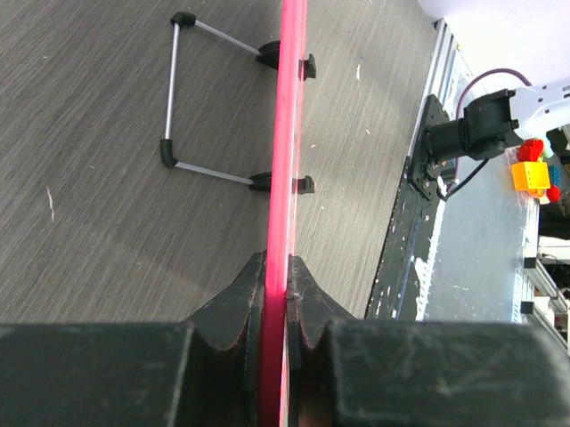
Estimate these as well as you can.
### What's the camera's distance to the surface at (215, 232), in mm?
370 mm.

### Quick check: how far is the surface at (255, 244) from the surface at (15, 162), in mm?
218 mm.

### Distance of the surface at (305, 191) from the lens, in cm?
42.9 cm.

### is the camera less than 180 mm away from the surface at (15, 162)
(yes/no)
No.

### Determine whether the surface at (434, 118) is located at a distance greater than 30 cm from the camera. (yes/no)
Yes.

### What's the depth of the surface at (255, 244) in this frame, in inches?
15.7 in.

